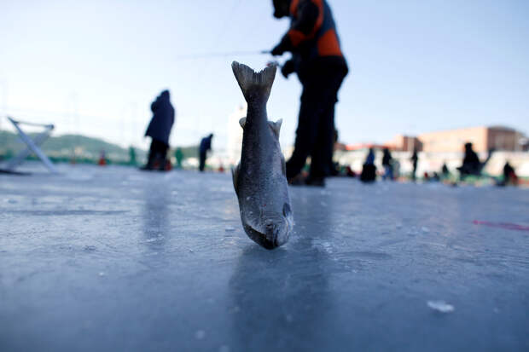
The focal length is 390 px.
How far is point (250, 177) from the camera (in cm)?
131.4
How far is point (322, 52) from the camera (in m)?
3.47
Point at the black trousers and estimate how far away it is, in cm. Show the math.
Pixel: (316, 122)
Endpoints: (310, 176), (327, 66)
Size in pixels = sqrt((327 - 310)**2 + (176 - 66)**2) = 111 px
Real size ~ 102.5 cm
Distance from the camera = focal length * real size / size in pixels = 390 * 102.5 / 111 = 360.1 cm
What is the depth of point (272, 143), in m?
1.35
